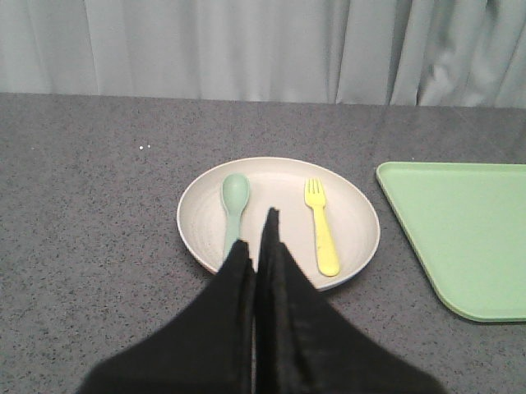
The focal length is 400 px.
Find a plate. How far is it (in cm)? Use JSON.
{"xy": [276, 178], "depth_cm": 53.9}
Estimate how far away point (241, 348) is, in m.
0.071
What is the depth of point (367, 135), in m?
0.687
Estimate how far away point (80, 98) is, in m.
0.724
